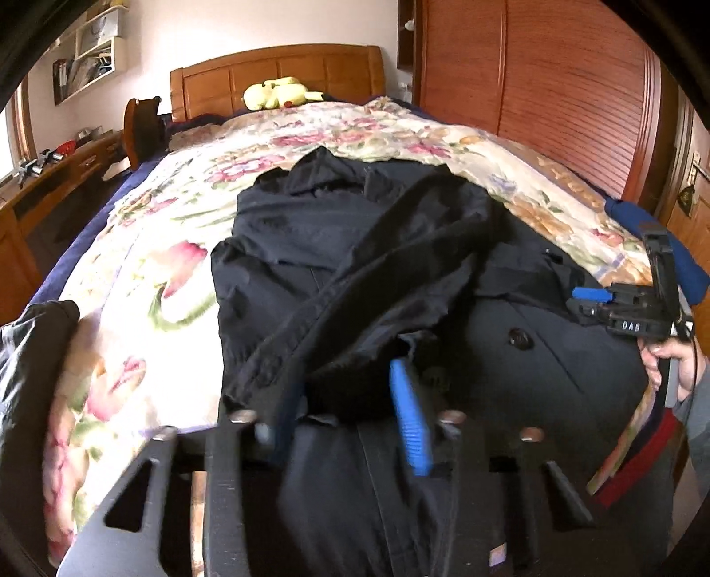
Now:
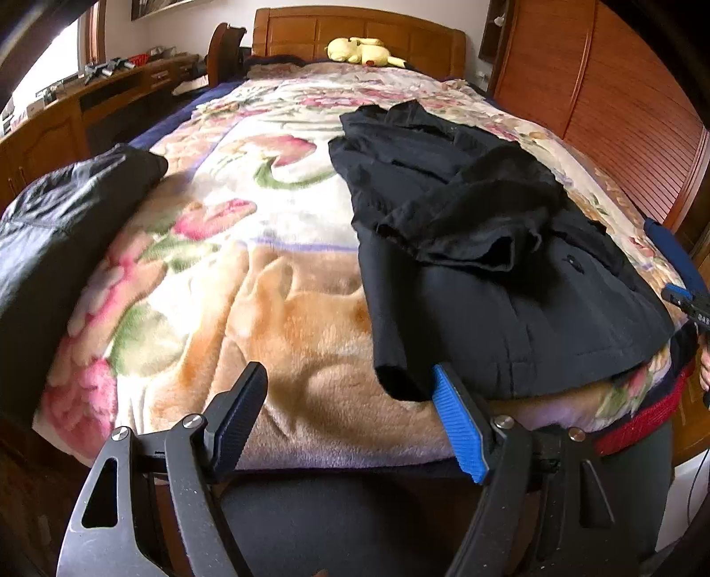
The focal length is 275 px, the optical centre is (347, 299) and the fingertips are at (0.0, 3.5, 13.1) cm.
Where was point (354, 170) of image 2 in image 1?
[228, 299]
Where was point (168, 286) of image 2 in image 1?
[92, 477]
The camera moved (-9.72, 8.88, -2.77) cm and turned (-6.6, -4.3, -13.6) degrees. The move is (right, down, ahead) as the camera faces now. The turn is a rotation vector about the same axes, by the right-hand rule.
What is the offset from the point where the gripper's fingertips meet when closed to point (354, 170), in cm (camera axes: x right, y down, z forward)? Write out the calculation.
Match in image 1: (228, 299)
Lens distortion: too large to triangulate
Depth ≈ 28.2 cm
Right of the camera ≈ 0.8 cm
Down from the camera ≈ -14.3 cm
Offset = (right, down, depth) - fingertips = (0.8, -14.3, 28.2) - (0.0, 3.5, 13.1) = (0.8, -17.8, 15.1) cm
If I closed now, would that point be between the fingertips? no
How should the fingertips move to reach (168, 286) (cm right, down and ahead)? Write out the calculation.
Match in image 1: (92, 477)
Lens distortion: too large to triangulate
Depth ≈ 16.5 cm
Right of the camera ≈ -12.7 cm
Down from the camera ≈ -0.9 cm
Offset = (right, down, depth) - fingertips = (-12.7, -0.9, 16.5) - (0.0, 3.5, 13.1) = (-12.7, -4.4, 3.4) cm
If I closed now, would that point be between the fingertips? no
